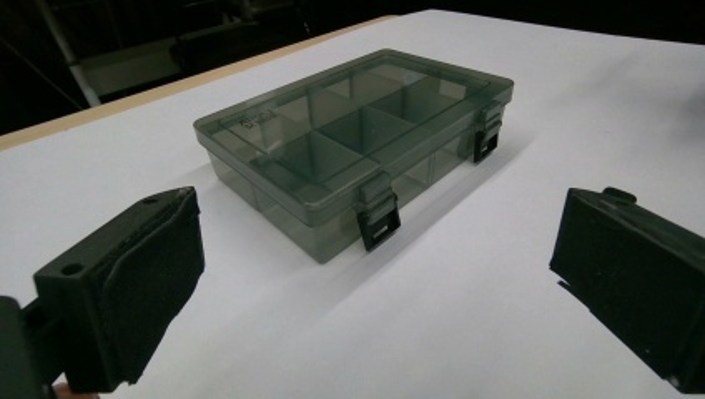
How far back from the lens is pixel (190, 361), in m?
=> 0.162 m
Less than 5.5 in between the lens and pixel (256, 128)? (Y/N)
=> N
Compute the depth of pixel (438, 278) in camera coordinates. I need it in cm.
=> 19.1 cm
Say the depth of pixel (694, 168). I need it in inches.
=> 9.9 in
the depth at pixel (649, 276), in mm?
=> 66 mm
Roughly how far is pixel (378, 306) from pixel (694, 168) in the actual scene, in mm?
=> 250 mm
